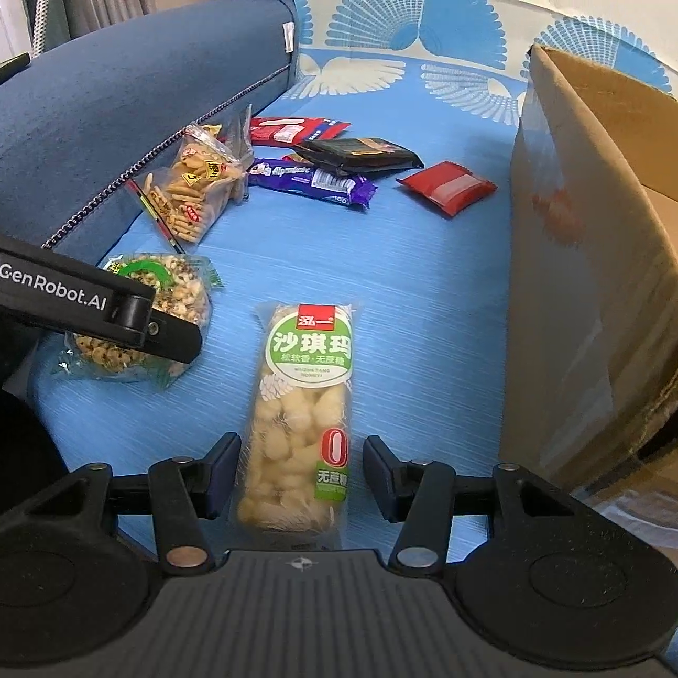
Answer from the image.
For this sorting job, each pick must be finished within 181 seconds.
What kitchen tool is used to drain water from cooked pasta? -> A colander
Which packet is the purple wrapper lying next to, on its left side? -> The purple wrapper is next to a clear bag of tan snack pieces.
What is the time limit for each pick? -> Each pick must be finished within 181 seconds.
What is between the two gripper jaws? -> A clear snack pack with a green and white label
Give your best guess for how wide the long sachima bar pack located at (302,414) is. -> 0.036 m
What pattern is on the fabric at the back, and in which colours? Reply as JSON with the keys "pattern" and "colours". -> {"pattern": "fan-like shapes", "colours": ["blue", "cream"]}
